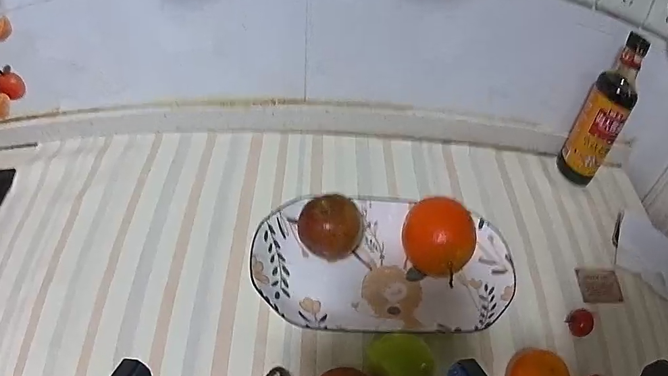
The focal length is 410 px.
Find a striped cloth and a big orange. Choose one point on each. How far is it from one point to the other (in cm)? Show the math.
Striped cloth: pixel (115, 250), depth ≈ 44.3 cm
Big orange: pixel (438, 229), depth ≈ 36.9 cm
Difference across the image ≈ 34.0 cm
Depth difference = 44.3 − 36.9 = 7.4 cm
Total distance = √(difference across the image² + depth difference²) = √(34.0² + 7.4²) = 34.8 cm
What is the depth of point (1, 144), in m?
0.552
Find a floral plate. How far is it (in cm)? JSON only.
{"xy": [359, 293], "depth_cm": 40.5}
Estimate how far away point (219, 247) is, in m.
0.446
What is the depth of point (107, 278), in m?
0.423
